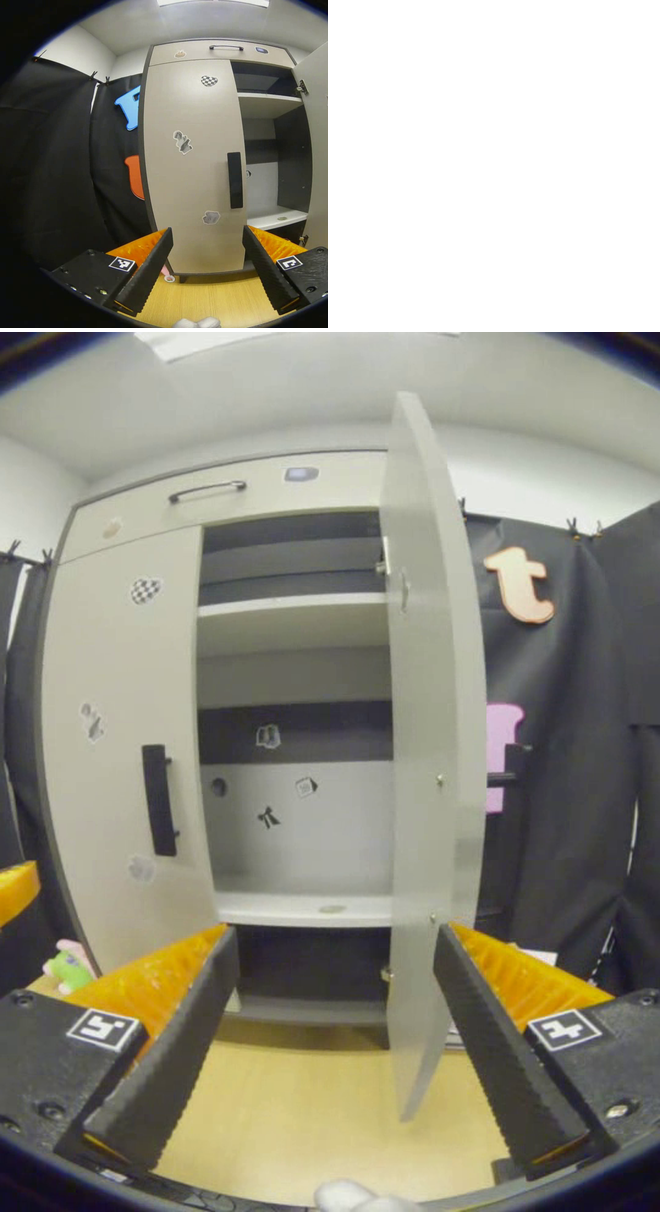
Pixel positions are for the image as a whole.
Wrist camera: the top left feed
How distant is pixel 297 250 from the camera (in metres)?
0.05

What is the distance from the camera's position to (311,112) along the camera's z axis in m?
0.23

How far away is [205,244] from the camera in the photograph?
344mm

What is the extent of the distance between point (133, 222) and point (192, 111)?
0.90m

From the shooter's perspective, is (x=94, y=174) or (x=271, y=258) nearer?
(x=271, y=258)

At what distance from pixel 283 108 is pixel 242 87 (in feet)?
0.81

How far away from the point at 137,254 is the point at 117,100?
109.2 centimetres

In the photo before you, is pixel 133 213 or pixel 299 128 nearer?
pixel 299 128

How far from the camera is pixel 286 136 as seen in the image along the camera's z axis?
0.41m

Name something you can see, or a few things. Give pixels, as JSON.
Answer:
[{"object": "light wooden floor", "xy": [210, 296]}]

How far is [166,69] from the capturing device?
359mm

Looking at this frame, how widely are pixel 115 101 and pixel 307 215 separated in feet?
4.22

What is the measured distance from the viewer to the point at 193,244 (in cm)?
35.1

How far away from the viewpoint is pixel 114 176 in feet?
3.07

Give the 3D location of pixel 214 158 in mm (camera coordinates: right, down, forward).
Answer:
(119, -14, 329)

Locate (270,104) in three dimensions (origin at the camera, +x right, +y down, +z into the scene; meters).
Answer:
(0.321, -0.227, 0.335)

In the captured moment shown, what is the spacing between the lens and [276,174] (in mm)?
526

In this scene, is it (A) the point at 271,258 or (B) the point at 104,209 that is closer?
(A) the point at 271,258
